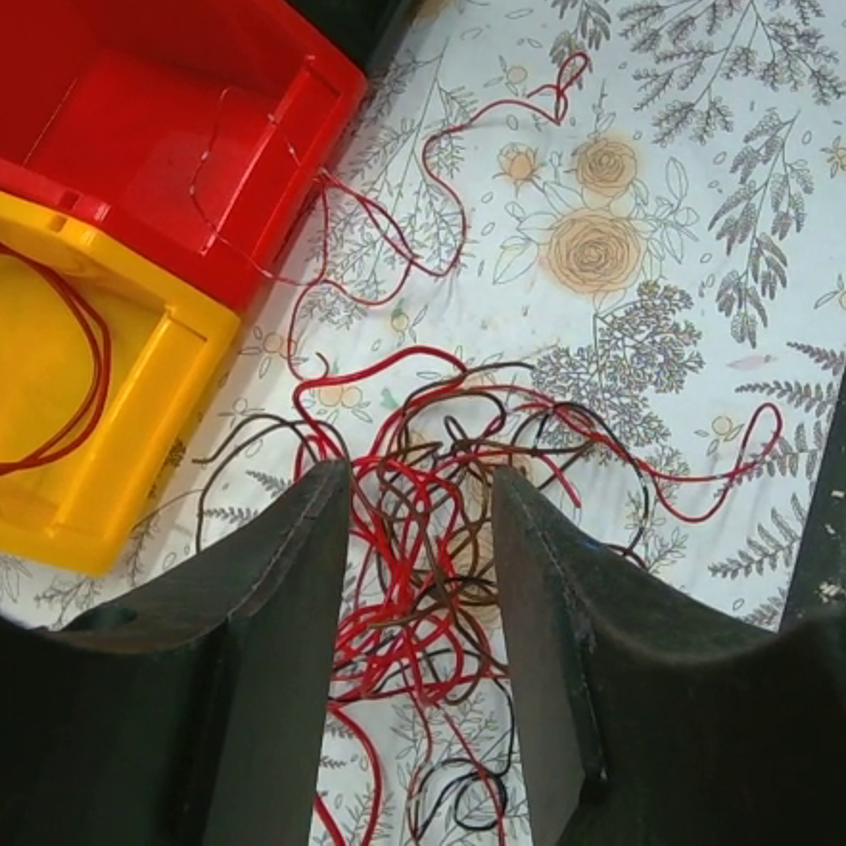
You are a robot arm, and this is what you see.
A hand reaching in from which edge of the photo is less likely to knock the yellow bin @ (12,352), left or right?
=> right
If the camera turned toward the red plastic bin @ (123,83) and badly overshot, from which edge of the view would the red plastic bin @ (123,83) leave, right or left?
=> right
